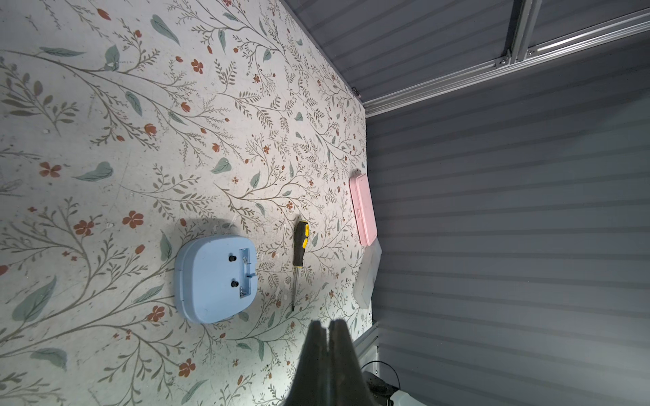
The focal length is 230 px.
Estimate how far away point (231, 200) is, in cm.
32.6
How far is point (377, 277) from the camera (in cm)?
77.7
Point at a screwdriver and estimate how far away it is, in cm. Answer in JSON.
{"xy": [301, 235], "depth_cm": 42.5}
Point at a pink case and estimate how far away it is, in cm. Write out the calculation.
Pixel: (360, 186)
Endpoints: (357, 175), (369, 245)
Apparent size = sqrt((369 - 357)^2 + (245 - 175)^2) = 71 px
Real size: about 19.7 cm
Depth = focal length * real size / apparent size = 230 * 19.7 / 71 = 63.8 cm
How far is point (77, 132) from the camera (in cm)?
20.0
